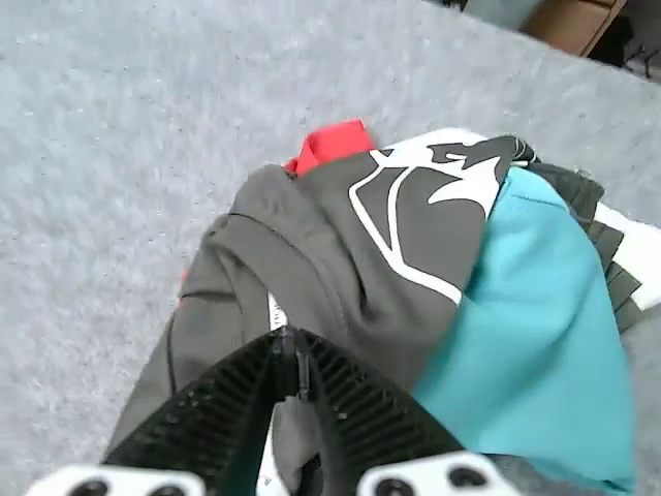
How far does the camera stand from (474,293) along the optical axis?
0.19 metres

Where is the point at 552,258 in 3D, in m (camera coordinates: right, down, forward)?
(0.096, 0.006, 0.196)

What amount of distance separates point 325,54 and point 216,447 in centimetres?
28.5

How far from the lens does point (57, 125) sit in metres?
0.31

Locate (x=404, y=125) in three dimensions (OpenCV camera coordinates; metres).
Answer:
(0.054, -0.075, 0.299)

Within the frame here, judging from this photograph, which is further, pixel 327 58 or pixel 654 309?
pixel 327 58

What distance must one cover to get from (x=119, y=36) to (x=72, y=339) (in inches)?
8.13

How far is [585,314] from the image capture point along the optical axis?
200 millimetres

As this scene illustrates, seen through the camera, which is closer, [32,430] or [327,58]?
[32,430]

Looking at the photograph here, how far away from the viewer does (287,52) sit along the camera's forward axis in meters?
0.32

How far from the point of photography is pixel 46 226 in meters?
0.30

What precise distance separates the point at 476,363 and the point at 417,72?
199mm

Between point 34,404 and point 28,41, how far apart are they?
0.808 ft

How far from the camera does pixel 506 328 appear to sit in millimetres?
187

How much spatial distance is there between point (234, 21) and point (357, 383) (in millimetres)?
301

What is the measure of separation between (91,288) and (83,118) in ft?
0.38

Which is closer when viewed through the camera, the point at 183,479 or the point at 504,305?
the point at 183,479

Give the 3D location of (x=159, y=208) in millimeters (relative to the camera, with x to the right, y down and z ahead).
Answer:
(-101, -22, 296)

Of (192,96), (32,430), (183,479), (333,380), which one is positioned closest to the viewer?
(183,479)

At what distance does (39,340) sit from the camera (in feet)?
0.91

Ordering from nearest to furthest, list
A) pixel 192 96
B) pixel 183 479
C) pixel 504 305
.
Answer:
pixel 183 479 → pixel 504 305 → pixel 192 96

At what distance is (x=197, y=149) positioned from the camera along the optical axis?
30.4 centimetres

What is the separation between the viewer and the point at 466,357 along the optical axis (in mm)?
187
